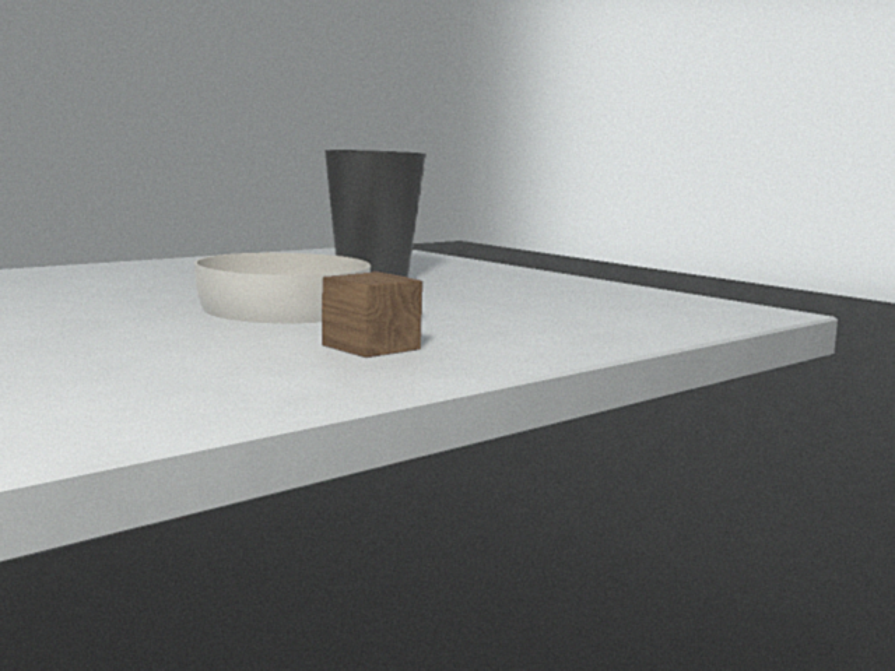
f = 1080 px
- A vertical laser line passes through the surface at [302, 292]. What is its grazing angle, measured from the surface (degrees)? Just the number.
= 5
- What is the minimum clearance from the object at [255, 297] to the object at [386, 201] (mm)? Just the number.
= 65
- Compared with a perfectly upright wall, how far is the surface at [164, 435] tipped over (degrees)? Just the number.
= 90
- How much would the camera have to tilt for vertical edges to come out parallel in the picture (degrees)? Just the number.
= 11
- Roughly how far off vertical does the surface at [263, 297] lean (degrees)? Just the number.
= 7
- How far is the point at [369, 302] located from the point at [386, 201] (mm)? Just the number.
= 270
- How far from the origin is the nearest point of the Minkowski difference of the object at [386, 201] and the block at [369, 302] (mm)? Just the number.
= 209
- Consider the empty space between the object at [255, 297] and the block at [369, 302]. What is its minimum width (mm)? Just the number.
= 57
